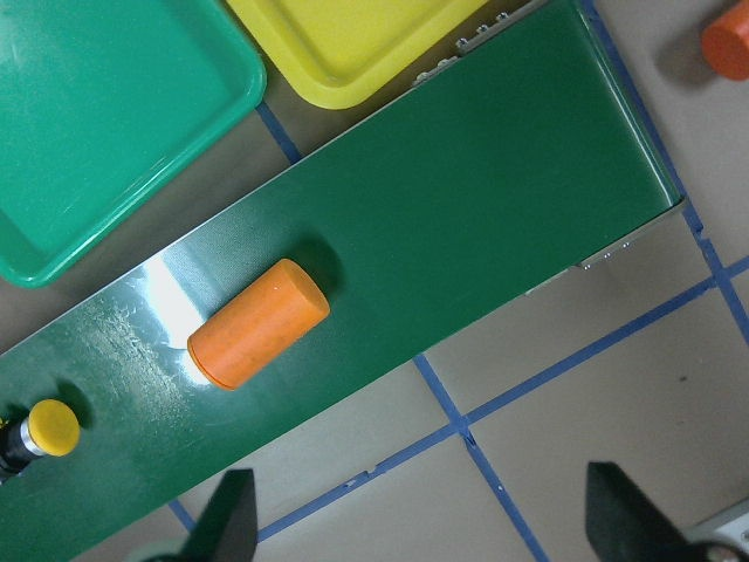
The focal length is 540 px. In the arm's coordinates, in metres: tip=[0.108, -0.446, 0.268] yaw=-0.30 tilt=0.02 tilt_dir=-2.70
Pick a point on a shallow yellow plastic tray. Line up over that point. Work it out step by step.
Shallow yellow plastic tray: pixel (336, 49)
Going straight down, the gripper lands at: (400, 328)
Error right in the image ≈ -0.043 m
Error up in the image ≈ 0.194 m
Image right, in the arm's axes = (cos(yaw), sin(yaw)) = (cos(-0.30), sin(-0.30)) = (0.955, -0.296)
Image up, in the arm's axes = (-sin(yaw), cos(yaw)) = (0.296, 0.955)
Move = error right × image right + error up × image up = -0.043 × (0.955, -0.296) + 0.194 × (0.296, 0.955) = (0.016, 0.198) m
Target = tip + move = (0.108, -0.446) + (0.016, 0.198) = (0.124, -0.248) m
Distance to move = √(0.016² + 0.198²) = 0.199 m
Lined up to begin with (within 0.02 m)? 0.199 ≥ 0.02, so no
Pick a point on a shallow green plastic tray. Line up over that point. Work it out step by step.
Shallow green plastic tray: pixel (118, 90)
Going straight down, the gripper lands at: (400, 328)
Error right in the image ≈ -0.204 m
Error up in the image ≈ 0.169 m
Image right, in the arm's axes = (cos(yaw), sin(yaw)) = (cos(-0.30), sin(-0.30)) = (0.955, -0.296)
Image up, in the arm's axes = (-sin(yaw), cos(yaw)) = (0.296, 0.955)
Move = error right × image right + error up × image up = -0.204 × (0.955, -0.296) + 0.169 × (0.296, 0.955) = (-0.145, 0.222) m
Target = tip + move = (0.108, -0.446) + (-0.145, 0.222) = (-0.037, -0.224) m
Distance to move = √((-0.145)² + 0.222²) = 0.265 m
Lined up to begin with (within 0.02 m)? 0.265 ≥ 0.02, so no
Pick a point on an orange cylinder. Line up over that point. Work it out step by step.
Orange cylinder: pixel (282, 305)
Going straight down, the gripper lands at: (400, 328)
Error right in the image ≈ -0.074 m
Error up in the image ≈ 0.021 m
Image right, in the arm's axes = (cos(yaw), sin(yaw)) = (cos(-0.30), sin(-0.30)) = (0.955, -0.296)
Image up, in the arm's axes = (-sin(yaw), cos(yaw)) = (0.296, 0.955)
Move = error right × image right + error up × image up = -0.074 × (0.955, -0.296) + 0.021 × (0.296, 0.955) = (-0.064, 0.042) m
Target = tip + move = (0.108, -0.446) + (-0.064, 0.042) = (0.044, -0.404) m
Distance to move = √((-0.064)² + 0.042²) = 0.077 m
Lined up to begin with (within 0.02 m)? 0.077 ≥ 0.02, so no
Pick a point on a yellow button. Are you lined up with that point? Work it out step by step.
Yellow button: pixel (53, 422)
Going straight down, the gripper lands at: (400, 328)
Error right in the image ≈ -0.234 m
Error up in the image ≈ -0.058 m
Image right, in the arm's axes = (cos(yaw), sin(yaw)) = (cos(-0.30), sin(-0.30)) = (0.955, -0.296)
Image up, in the arm's axes = (-sin(yaw), cos(yaw)) = (0.296, 0.955)
Move = error right × image right + error up × image up = -0.234 × (0.955, -0.296) + (-0.058) × (0.296, 0.955) = (-0.241, 0.014) m
Target = tip + move = (0.108, -0.446) + (-0.241, 0.014) = (-0.133, -0.432) m
Distance to move = √((-0.241)² + 0.014²) = 0.241 m
Lined up (within 0.02 m)? 0.241 ≥ 0.02, so no
